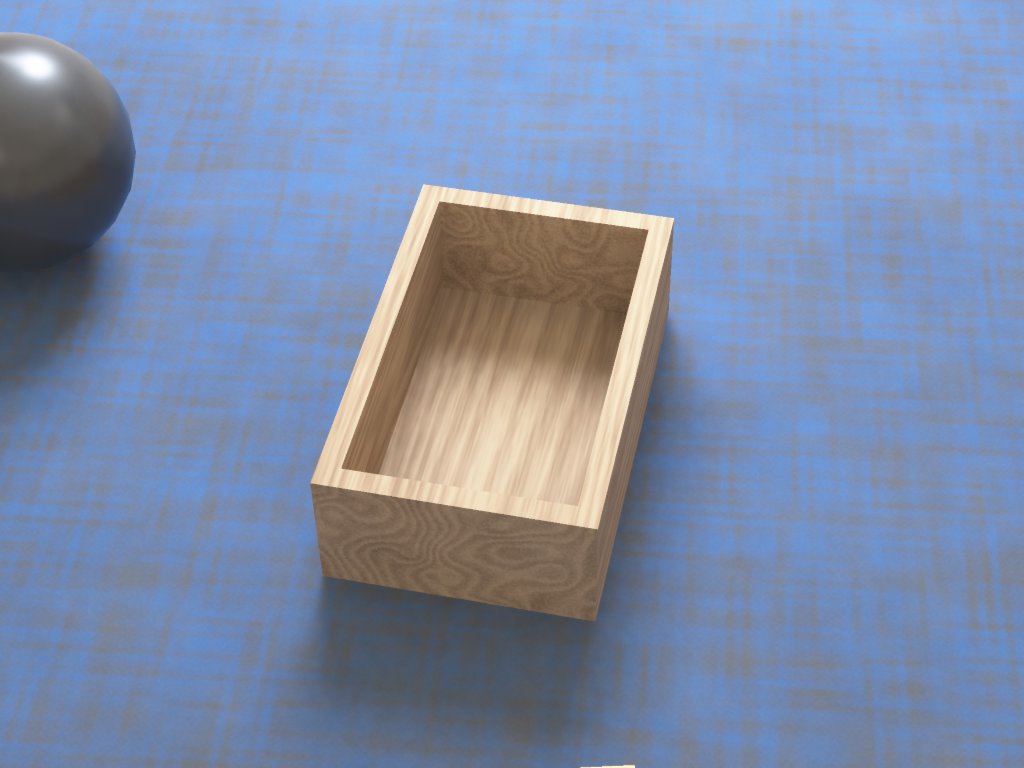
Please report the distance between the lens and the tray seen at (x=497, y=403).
21.2 inches
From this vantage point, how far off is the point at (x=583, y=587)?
19.0 inches
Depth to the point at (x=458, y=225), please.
21.7 inches
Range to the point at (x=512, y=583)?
19.2 inches
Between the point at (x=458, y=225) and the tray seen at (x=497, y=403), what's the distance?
2.0 inches
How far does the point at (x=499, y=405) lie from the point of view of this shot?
21.2 inches
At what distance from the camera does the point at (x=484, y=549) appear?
18.9 inches
